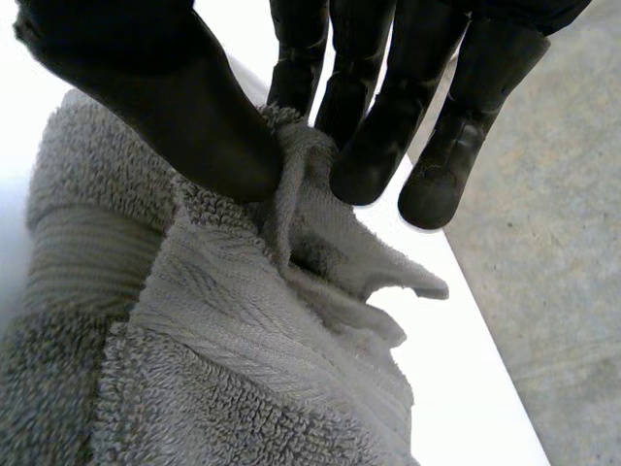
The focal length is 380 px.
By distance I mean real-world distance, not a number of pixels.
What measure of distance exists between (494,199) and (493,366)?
27.1 cm

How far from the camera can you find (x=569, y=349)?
513 millimetres

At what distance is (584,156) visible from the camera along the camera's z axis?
1.856 feet

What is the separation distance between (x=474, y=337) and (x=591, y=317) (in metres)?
0.155

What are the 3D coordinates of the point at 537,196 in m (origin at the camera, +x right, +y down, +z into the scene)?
(0.360, -0.052, 0.594)

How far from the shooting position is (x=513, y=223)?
0.605 m

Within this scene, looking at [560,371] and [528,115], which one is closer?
[560,371]

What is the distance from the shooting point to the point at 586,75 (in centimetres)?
59.5

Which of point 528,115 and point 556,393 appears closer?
point 556,393

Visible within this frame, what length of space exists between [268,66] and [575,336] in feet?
1.736

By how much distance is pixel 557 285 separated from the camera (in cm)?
54.2

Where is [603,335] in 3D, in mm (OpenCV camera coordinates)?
(386, 138, 494)

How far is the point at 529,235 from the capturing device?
0.585m

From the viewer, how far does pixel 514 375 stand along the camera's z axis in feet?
1.791

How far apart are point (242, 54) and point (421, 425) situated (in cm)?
37.4

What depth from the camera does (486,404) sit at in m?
0.427
